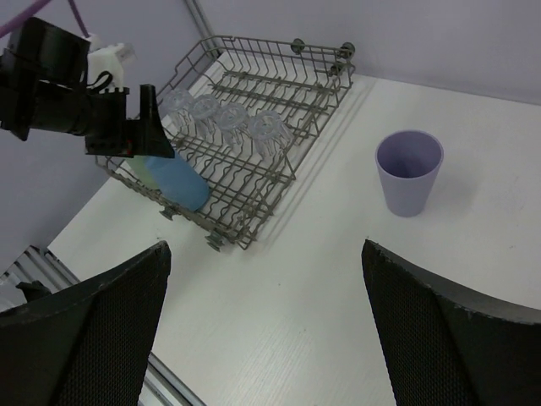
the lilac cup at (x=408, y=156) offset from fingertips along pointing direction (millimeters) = 299
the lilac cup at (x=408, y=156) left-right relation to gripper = right
